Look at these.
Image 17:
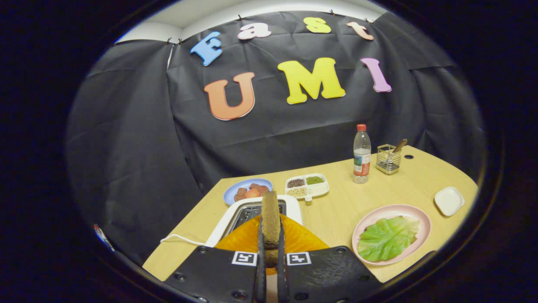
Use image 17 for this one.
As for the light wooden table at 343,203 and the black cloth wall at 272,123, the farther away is the black cloth wall.
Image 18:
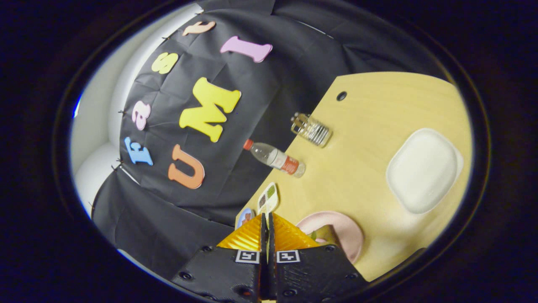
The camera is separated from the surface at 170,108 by 63.4 cm.
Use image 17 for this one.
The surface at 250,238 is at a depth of 8.7 cm.
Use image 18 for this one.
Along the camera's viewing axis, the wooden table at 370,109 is 29.2 cm out.
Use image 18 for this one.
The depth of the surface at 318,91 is 70.8 cm.
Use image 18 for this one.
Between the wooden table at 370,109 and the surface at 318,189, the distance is 31.0 cm.
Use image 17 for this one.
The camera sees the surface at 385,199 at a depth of 28.4 cm.
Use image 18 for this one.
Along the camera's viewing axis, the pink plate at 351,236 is 17.5 cm out.
